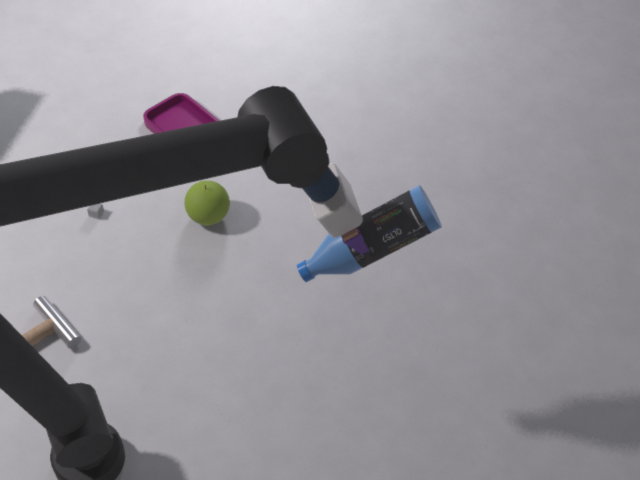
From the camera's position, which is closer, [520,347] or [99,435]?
[99,435]

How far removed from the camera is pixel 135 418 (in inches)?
58.54

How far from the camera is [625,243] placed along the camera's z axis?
5.702 feet

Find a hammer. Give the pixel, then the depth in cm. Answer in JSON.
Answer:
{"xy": [51, 325], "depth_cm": 156.6}

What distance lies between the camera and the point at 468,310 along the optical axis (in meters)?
1.634

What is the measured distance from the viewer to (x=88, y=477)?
1385 mm

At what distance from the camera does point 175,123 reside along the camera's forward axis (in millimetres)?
1905

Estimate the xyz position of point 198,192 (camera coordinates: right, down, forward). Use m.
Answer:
(-0.221, -0.087, 1.691)

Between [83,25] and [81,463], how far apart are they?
44.21 inches

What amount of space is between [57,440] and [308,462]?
385 millimetres

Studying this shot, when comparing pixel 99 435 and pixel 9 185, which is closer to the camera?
pixel 9 185

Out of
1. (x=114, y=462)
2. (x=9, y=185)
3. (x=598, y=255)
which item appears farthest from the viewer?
(x=598, y=255)

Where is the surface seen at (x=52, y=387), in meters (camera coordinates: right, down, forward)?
(-0.350, 0.193, 1.216)

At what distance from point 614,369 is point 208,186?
30.73 inches

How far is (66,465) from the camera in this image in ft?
4.361

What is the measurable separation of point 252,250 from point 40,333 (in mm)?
400

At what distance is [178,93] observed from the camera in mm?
1936

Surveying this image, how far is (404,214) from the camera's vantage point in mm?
1279
